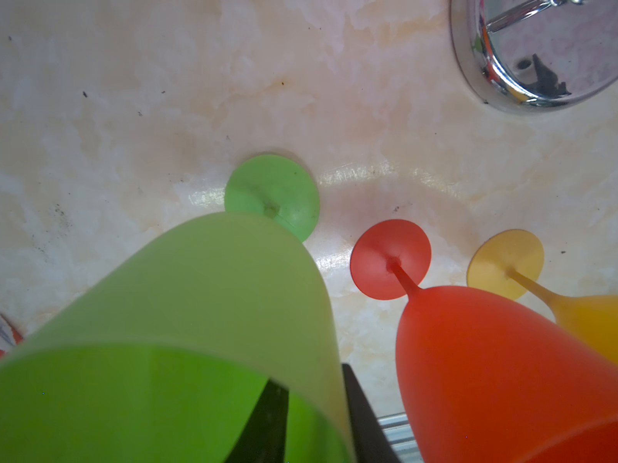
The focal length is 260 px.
From where this photo was taken, how far away is the spot at pixel 581,207?
=> About 0.232 meters.
Can you estimate how far the spot at pixel 581,207 is from the spot at pixel 582,357?
=> About 0.222 meters.
Which is nearer in depth, the spot at pixel 574,326 or the spot at pixel 613,387?
=> The spot at pixel 613,387.
Tell me which of the spot at pixel 582,357 and the spot at pixel 300,209 is more distant from the lens.
=> The spot at pixel 300,209.
From where this photo was taken, how far away is the spot at pixel 55,265?
=> About 0.214 meters.
